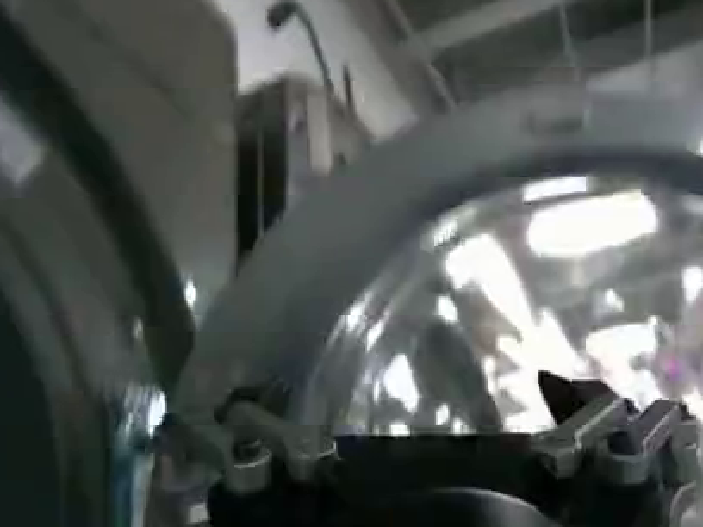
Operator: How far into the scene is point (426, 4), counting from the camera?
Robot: about 462 cm
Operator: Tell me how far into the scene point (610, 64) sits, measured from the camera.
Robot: about 508 cm
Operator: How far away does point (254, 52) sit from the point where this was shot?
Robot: about 234 cm
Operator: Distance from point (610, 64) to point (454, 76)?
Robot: about 154 cm
